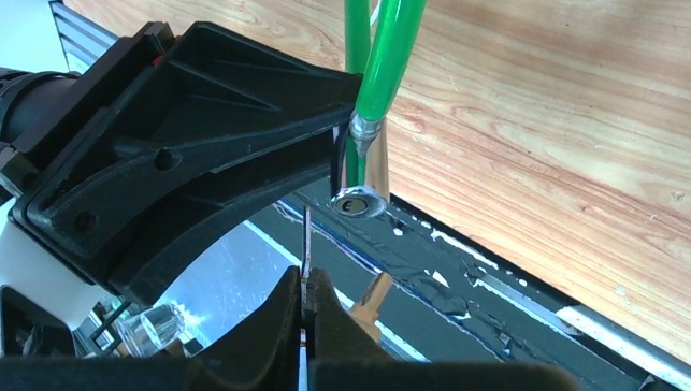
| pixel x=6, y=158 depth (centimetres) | 14 |
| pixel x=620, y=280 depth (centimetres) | 23 |
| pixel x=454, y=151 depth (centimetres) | 27 |
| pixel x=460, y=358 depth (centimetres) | 33 |
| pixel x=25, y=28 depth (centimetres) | 66 |
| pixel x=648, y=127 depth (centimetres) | 20 |
